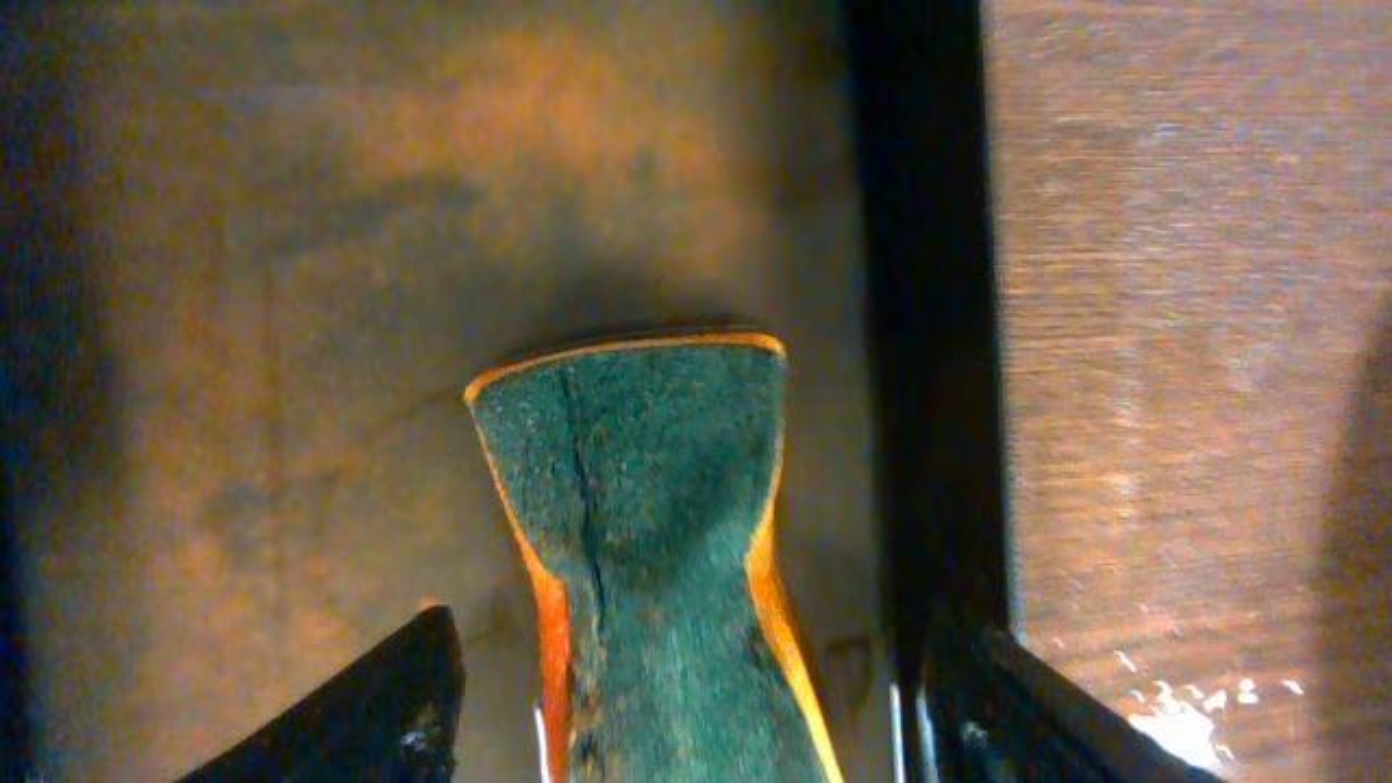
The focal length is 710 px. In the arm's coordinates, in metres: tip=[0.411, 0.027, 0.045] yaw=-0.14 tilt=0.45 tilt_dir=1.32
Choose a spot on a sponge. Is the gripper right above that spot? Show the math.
Sponge: pixel (631, 427)
Spot straight below the gripper: (683, 592)
Offset right in the picture ≈ -0.008 m
Offset up in the picture ≈ 0.028 m
Picture right, in the arm's axes = (cos(yaw), sin(yaw)) = (cos(-0.14), sin(-0.14)) = (0.990, -0.140)
Picture up, in the arm's axes = (-sin(yaw), cos(yaw)) = (0.140, 0.990)
Move = offset right × picture right + offset up × picture up = -0.008 × (0.990, -0.140) + 0.028 × (0.140, 0.990) = (-0.004, 0.029) m
Target = tip + move = (0.411, 0.027) + (-0.004, 0.029) = (0.407, 0.056) m
Distance to move = √((-0.004)² + 0.029²) = 0.029 m
Lined up (within 0.02 m)? 0.029 ≥ 0.02, so no
